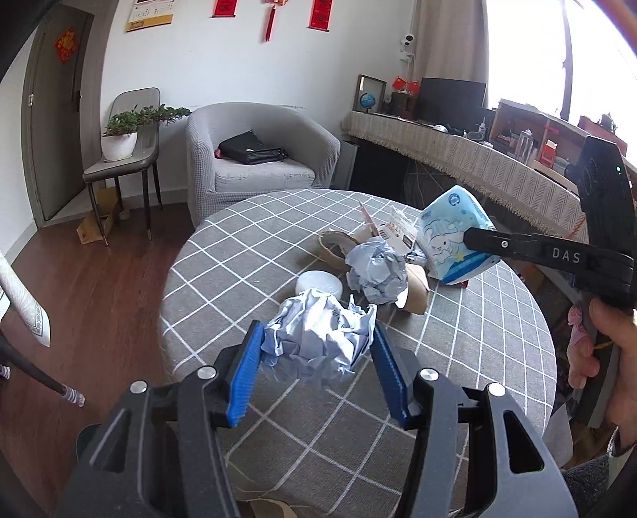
Is the point at (430, 386) more in the foreground than the point at (496, 152)? yep
Which is more close to camera, the point at (321, 454) or the point at (309, 71)? point at (321, 454)
the depth at the point at (138, 193) (meters)? 1.304
please estimate depth for the point at (274, 79)
Measure in meters. 1.217
Report the depth value at the point at (490, 154). Measure in meters. 0.685
Using depth, how far is the point at (496, 152) from the point at (430, 386) (meters)? 0.981
How much distance lies between the point at (309, 71) and the point at (138, 193), point to point (meters)? 1.417
